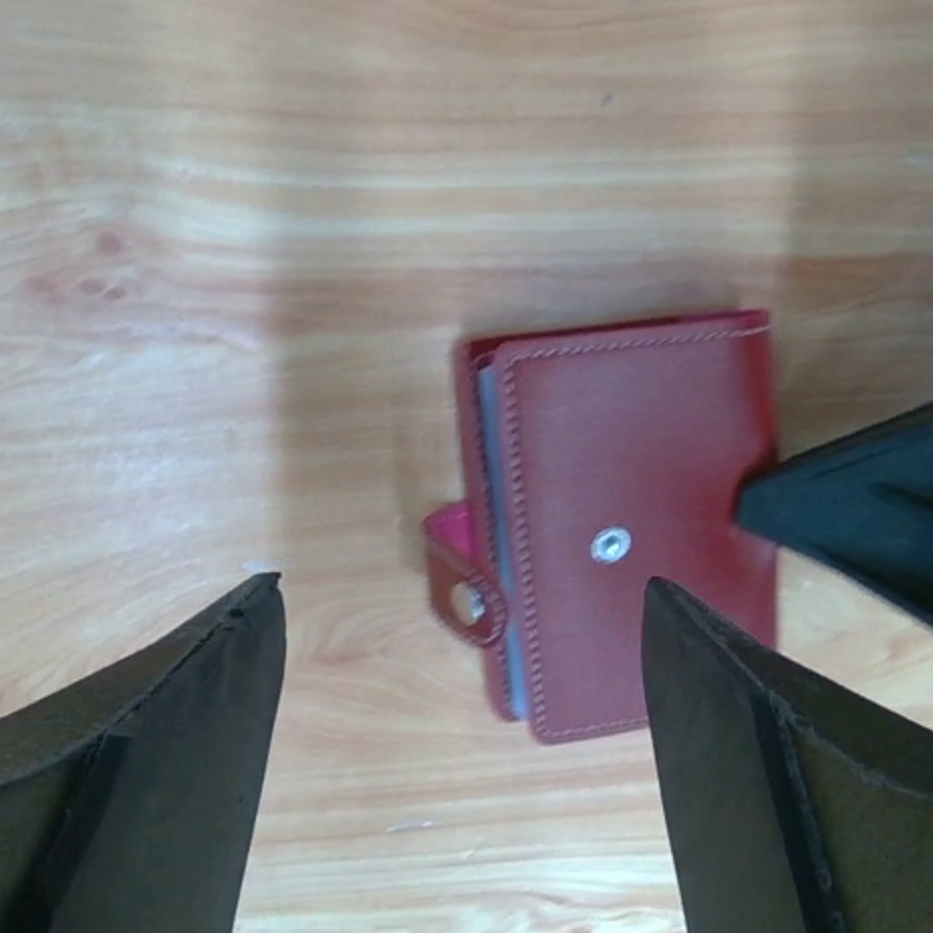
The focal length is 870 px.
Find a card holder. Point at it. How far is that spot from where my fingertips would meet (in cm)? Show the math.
Where the fingertips would meet: at (460, 595), depth ≈ 14.9 cm
Card holder: at (615, 414), depth ≈ 21.1 cm
Ahead = object depth − fingertip depth = 21.1 − 14.9 = 6.2 cm
Right of the fingertips ≈ 3.7 cm
Down from the fingertips ≈ -3.7 cm
Total distance = √(ahead² + right² + down²) = √(6.2² + 3.7² + (-3.7)²) = 8.1 cm
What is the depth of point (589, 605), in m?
0.22
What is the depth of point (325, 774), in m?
0.24
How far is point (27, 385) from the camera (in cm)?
20.5
